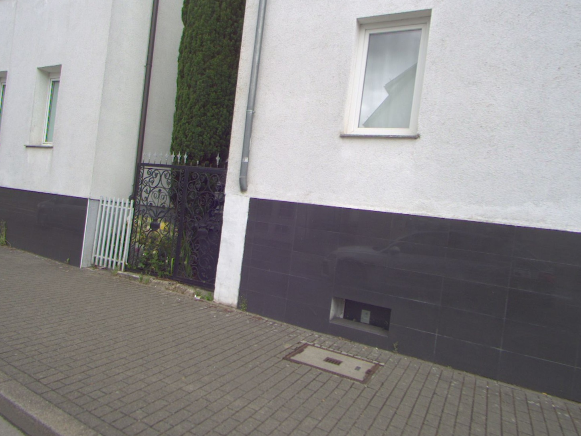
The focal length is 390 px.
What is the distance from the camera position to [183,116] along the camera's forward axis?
635cm

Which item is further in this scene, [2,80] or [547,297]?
[2,80]

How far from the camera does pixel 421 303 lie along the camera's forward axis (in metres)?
4.31

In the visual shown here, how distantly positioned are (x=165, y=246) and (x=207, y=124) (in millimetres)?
2050

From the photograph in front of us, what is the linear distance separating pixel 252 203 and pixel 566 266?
3.52 meters

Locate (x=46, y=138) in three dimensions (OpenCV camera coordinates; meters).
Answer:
(-4.87, -1.52, 7.69)

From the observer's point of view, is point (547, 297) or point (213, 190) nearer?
point (547, 297)

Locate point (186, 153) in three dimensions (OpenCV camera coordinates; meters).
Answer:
(-1.66, -0.98, 6.22)

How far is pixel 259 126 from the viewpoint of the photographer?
5370mm

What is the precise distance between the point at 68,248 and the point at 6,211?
210cm

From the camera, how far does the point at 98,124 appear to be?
664 cm

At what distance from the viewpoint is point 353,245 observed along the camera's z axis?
4.65 m

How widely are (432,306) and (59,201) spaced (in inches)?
253

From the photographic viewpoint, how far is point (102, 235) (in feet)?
22.4

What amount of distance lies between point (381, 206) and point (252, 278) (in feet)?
6.30

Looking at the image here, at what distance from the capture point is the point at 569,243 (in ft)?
12.4

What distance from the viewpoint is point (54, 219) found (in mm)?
7033

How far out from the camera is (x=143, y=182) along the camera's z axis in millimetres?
7410

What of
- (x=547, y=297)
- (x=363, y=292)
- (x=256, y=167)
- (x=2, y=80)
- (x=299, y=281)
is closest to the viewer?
(x=547, y=297)

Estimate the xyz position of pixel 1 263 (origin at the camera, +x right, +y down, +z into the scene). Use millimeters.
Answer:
(-4746, 719, 6310)

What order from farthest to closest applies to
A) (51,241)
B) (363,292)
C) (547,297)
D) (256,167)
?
(51,241) > (256,167) > (363,292) > (547,297)

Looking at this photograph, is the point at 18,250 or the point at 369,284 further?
the point at 18,250

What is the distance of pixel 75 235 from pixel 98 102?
2239mm
